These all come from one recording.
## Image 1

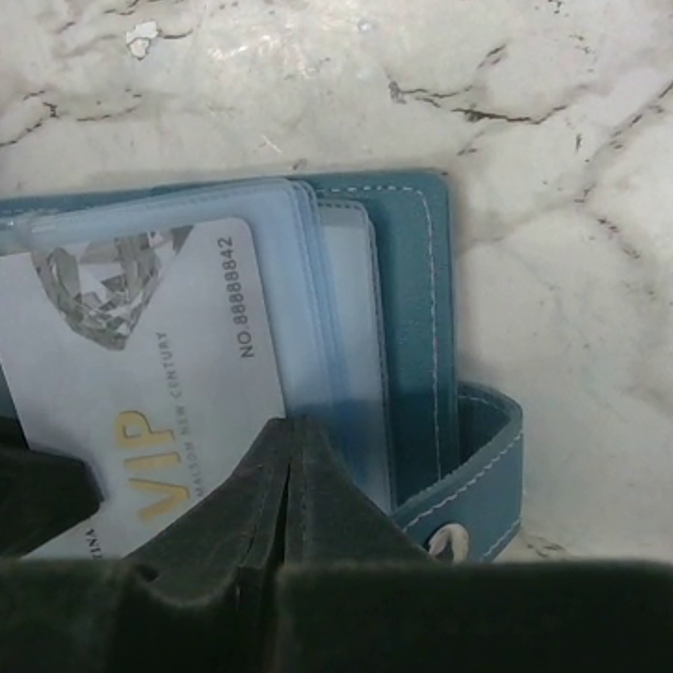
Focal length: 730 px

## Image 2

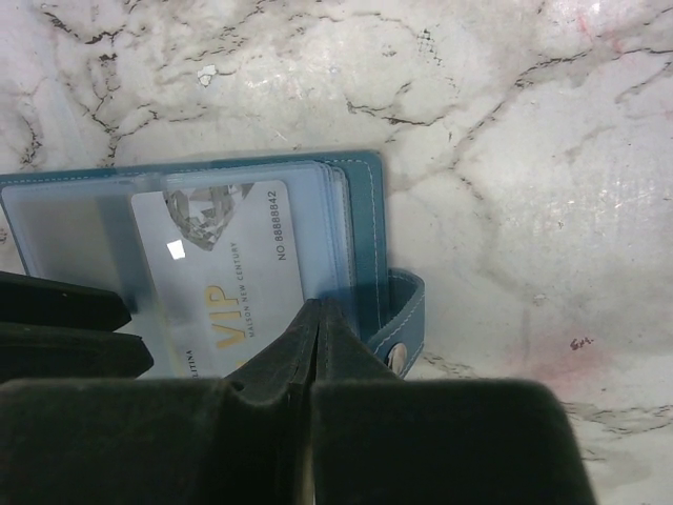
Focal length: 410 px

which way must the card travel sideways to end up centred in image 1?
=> right
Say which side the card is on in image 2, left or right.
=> left
